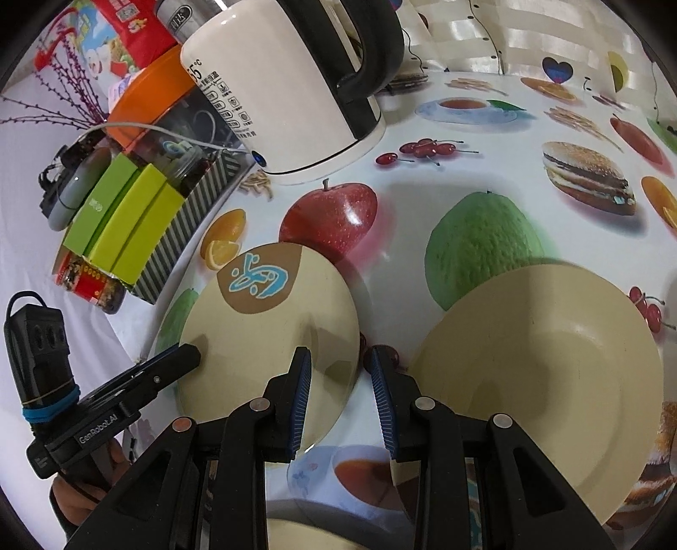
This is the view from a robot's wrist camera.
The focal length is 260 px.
Distance of point [325, 461] from the lens?
(a) 5.7 centimeters
(b) 52.3 centimeters
(c) 25.0 centimeters
(d) 12.0 centimeters
d
Does point [331, 356] sit beyond the 8 centimeters mark from the camera?
(a) Yes
(b) No
a
How far is point [325, 286] from point [399, 197]?
(a) 14.9 centimeters
(b) 8.8 centimeters
b
What depth would a depth sensor at the camera report for point [325, 286]?
(a) 23.2 centimeters
(b) 57.3 centimeters
(c) 36.5 centimeters
(d) 14.8 centimeters
d
